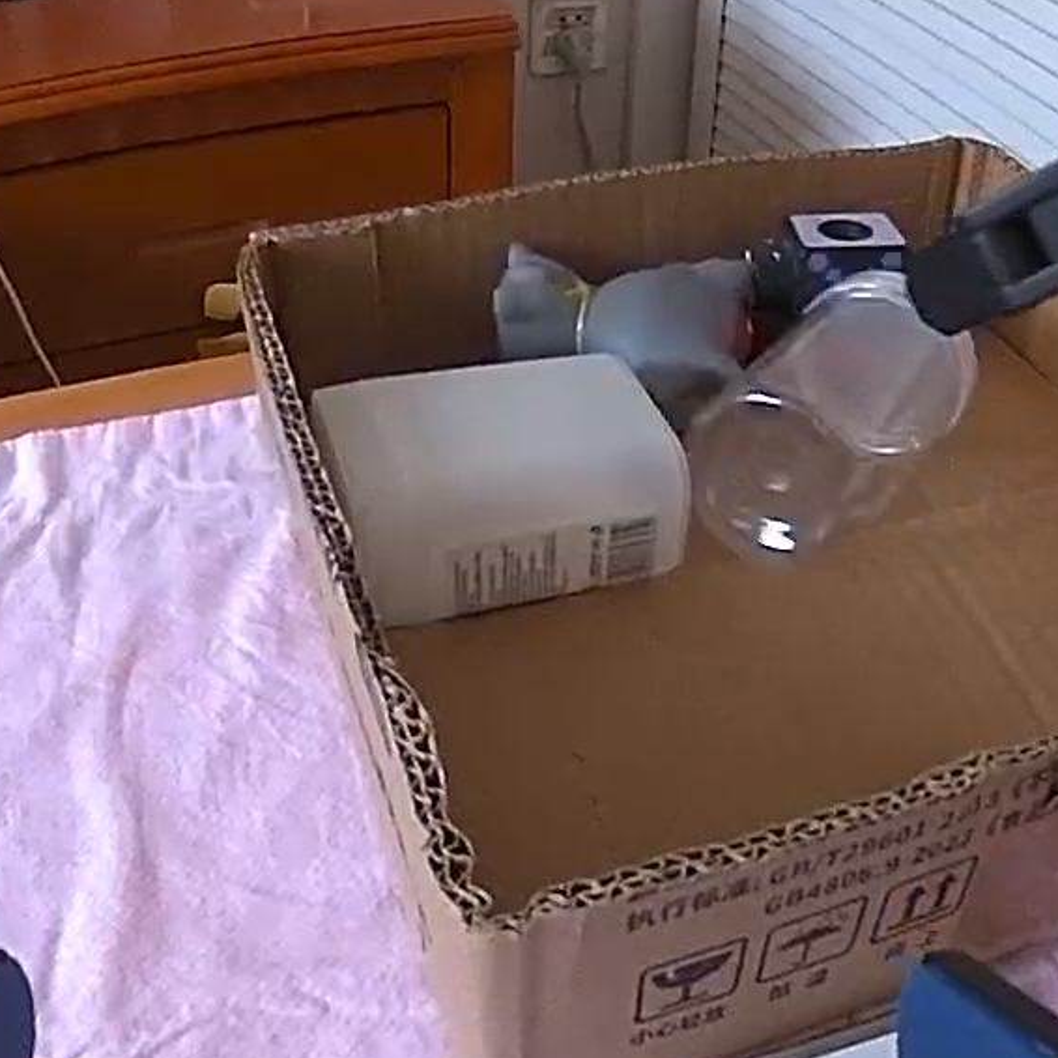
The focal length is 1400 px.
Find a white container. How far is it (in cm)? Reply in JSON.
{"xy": [529, 481], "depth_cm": 33.1}
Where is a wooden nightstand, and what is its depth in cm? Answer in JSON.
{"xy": [124, 126], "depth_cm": 86.0}
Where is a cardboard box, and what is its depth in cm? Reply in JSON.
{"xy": [673, 877], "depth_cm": 21.6}
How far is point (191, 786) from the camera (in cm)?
33.2
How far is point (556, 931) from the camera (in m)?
0.214
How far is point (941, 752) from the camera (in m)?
0.316
